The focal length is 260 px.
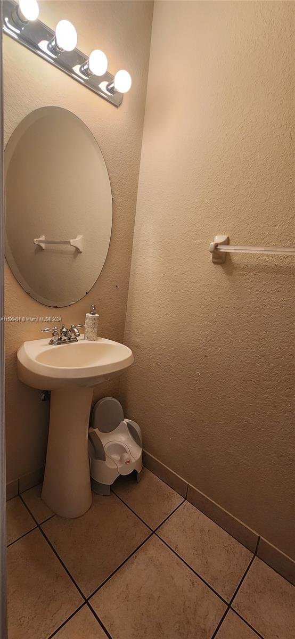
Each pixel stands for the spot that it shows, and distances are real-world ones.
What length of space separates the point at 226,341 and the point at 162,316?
13.9 inches

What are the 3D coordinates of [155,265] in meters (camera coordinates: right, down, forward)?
(0.04, -0.27, 1.30)

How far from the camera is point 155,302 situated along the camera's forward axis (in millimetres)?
1321

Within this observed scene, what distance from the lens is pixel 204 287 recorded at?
1119 millimetres

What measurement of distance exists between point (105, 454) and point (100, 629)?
0.54 metres

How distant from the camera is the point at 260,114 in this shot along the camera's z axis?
91 centimetres

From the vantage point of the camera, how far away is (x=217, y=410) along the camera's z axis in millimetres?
1123

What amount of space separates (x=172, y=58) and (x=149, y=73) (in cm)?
16

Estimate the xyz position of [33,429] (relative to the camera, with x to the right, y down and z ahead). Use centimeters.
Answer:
(-53, 51, 120)

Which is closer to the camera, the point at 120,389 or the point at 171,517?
the point at 171,517

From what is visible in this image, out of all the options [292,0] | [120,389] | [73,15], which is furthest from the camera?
[120,389]

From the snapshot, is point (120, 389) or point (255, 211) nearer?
point (255, 211)

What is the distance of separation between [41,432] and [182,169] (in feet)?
4.52

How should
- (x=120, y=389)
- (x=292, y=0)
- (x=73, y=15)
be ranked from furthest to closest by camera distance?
(x=120, y=389)
(x=73, y=15)
(x=292, y=0)

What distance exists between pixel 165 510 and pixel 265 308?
102 cm

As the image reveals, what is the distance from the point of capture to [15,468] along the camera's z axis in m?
1.17

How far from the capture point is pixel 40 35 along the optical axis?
0.90 meters

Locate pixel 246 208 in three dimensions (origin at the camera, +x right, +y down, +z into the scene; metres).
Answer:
(0.37, -0.42, 0.97)

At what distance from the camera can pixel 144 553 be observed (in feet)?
3.31

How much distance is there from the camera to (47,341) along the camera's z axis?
1.11 meters

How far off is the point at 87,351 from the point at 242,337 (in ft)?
2.20

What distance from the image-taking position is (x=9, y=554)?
955 mm

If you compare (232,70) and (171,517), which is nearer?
(232,70)
